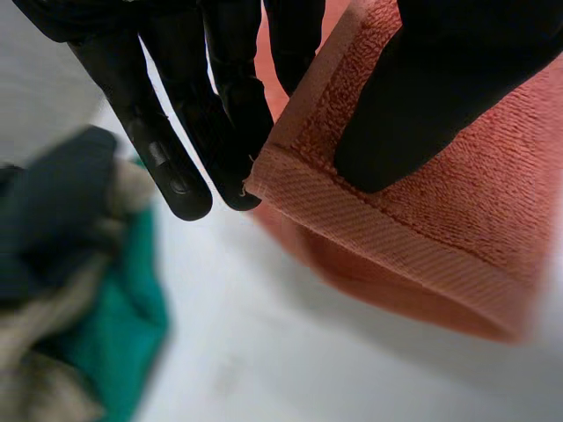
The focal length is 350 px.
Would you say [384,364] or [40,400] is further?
[40,400]

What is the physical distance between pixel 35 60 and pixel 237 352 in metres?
0.622

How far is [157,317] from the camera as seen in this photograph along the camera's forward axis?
280mm

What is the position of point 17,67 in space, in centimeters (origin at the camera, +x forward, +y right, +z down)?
(55.6, -43.0, -23.9)

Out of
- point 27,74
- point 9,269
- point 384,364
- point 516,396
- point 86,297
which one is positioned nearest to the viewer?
point 516,396

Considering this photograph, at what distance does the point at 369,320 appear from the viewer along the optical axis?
18.6cm

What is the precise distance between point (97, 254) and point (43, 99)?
0.448m

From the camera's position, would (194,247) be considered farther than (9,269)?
Yes

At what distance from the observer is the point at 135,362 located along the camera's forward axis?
25.9cm

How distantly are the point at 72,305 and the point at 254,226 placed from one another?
0.545 feet

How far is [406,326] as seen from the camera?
17.6cm

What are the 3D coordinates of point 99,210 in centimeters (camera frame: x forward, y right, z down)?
(30.1, -16.0, -0.3)

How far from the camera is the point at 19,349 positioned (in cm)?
24.2

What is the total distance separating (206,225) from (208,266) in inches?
1.58

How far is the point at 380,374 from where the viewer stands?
0.172m

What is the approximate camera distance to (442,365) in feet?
0.529

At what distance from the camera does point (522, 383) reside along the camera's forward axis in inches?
5.66

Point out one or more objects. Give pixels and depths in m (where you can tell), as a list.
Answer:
- dark garment (53, 202): 0.273 m
- towel (440, 229)
- green cloth (124, 326): 0.273 m
